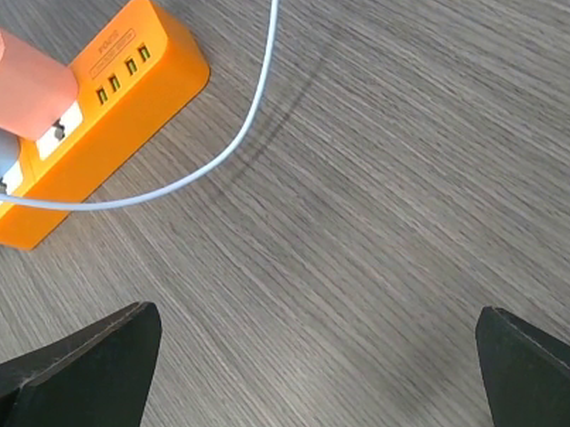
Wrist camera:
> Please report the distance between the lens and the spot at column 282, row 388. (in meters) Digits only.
0.224
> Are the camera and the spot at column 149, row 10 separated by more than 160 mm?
yes
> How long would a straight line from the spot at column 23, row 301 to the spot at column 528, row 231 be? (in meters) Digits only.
0.279
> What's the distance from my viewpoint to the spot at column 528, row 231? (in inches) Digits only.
7.4
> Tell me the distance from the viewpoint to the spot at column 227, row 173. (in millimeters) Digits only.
271
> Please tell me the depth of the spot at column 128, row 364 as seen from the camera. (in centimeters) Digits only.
12.9
